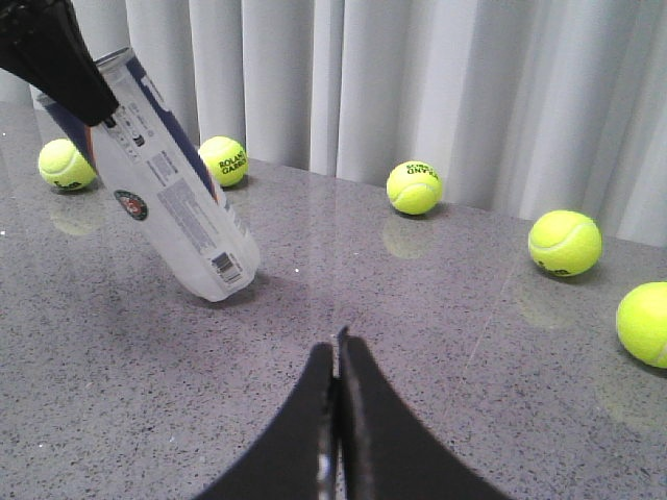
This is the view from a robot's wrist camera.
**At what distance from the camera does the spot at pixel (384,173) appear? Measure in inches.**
about 30 inches

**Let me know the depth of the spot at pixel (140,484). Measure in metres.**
about 0.30 metres

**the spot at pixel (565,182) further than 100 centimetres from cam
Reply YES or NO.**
NO

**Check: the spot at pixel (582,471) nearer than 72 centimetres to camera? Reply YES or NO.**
YES

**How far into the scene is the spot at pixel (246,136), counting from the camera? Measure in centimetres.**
about 83 centimetres

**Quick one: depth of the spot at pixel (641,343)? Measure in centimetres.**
about 40 centimetres

